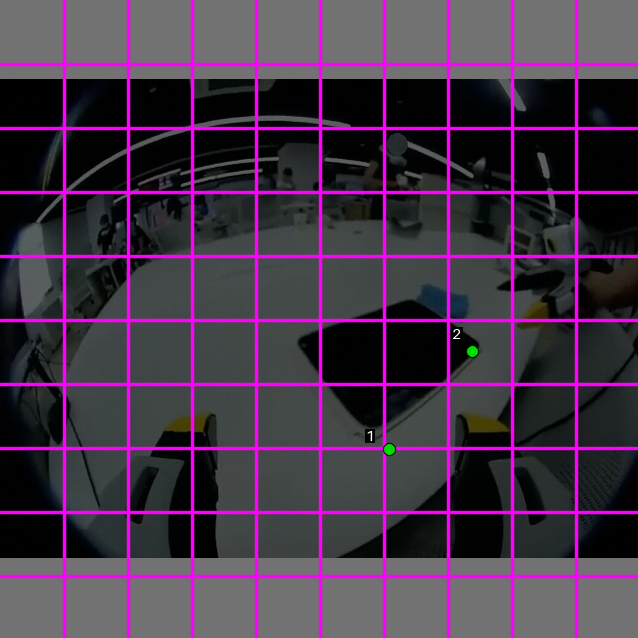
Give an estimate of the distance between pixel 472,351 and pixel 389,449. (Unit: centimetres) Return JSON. {"value_cm": 19.0}
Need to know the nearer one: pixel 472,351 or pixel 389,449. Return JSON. {"value": "pixel 389,449"}
